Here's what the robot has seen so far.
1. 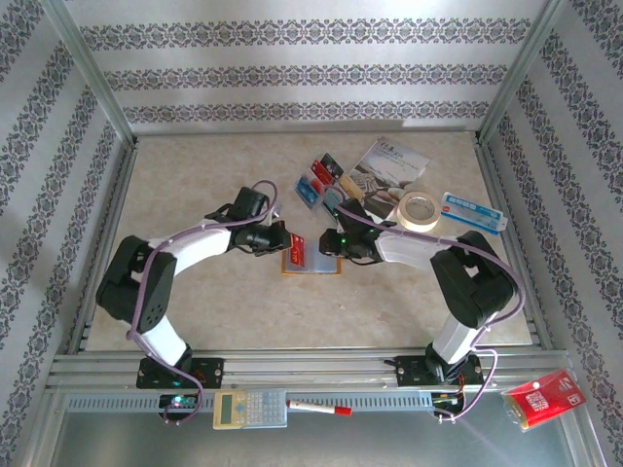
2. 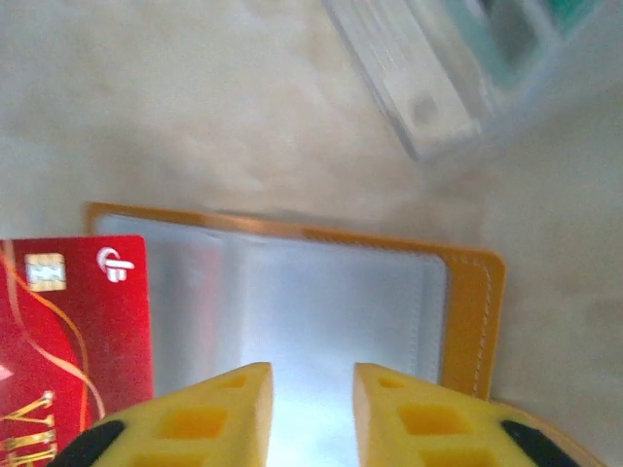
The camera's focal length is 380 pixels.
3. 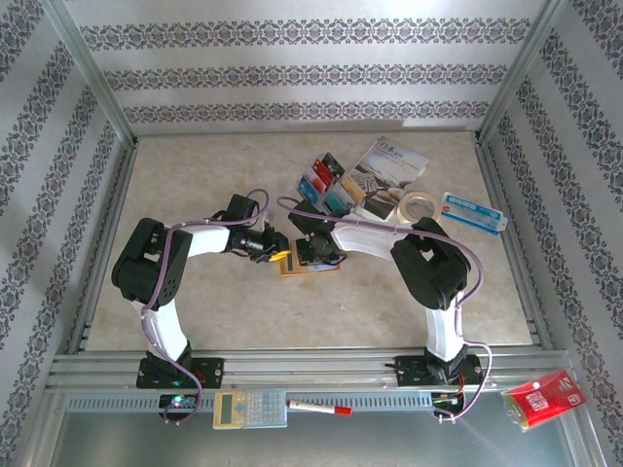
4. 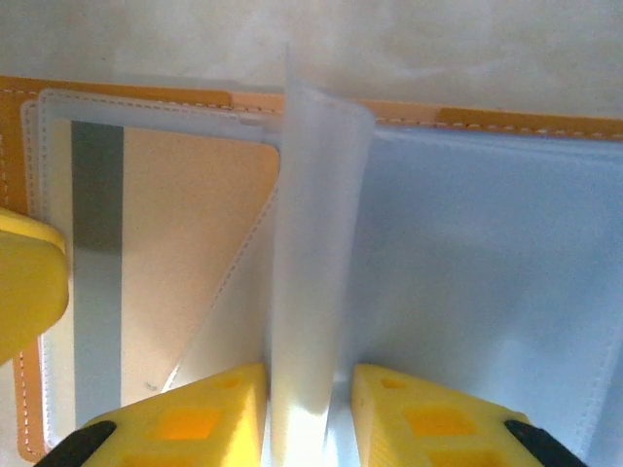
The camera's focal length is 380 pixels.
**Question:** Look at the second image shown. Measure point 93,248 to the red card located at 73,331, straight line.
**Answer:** 3 cm.

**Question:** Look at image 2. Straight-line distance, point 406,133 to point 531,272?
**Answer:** 5 cm.

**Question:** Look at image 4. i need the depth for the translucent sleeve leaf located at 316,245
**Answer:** 8 cm.

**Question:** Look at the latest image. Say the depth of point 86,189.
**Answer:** 9 cm.

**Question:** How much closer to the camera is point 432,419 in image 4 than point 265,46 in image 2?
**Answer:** 6 cm.

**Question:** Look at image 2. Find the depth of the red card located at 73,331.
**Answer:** 11 cm.

